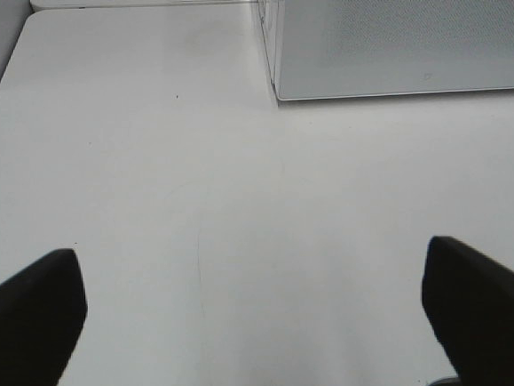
* **wrist image vertical delta from the tool axis to the microwave at (399, 44):** 5 cm up.
* **sideways move to the microwave at (399, 44):** 16 cm right.
